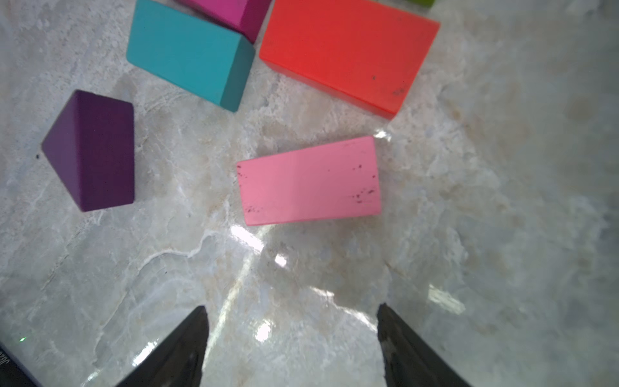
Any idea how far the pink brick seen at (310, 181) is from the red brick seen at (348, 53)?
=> Around 4.8 cm.
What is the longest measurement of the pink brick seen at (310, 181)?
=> Around 6.1 cm.
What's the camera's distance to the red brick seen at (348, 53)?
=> Around 8.1 cm.
